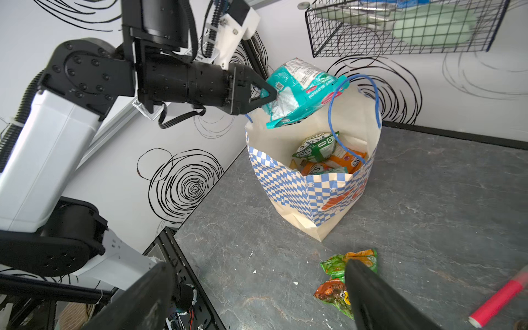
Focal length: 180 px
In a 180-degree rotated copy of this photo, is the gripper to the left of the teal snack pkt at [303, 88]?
no
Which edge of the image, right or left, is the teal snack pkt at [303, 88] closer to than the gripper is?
right
